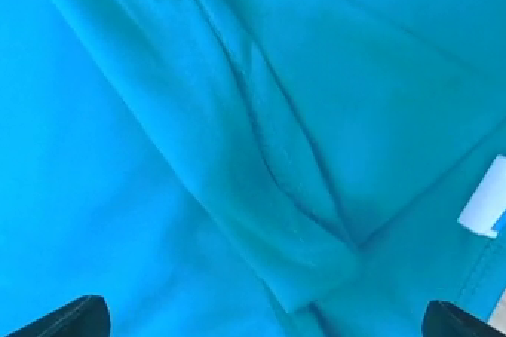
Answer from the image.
lateral offset of the teal cloth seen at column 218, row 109 from the gripper fingers?
left by 1.6 cm
What about the small white neck label, within 7.5 cm of the jaw tips?
no
Would moving the gripper 10 cm in its pointing direction leave it still before the teal cloth?
no
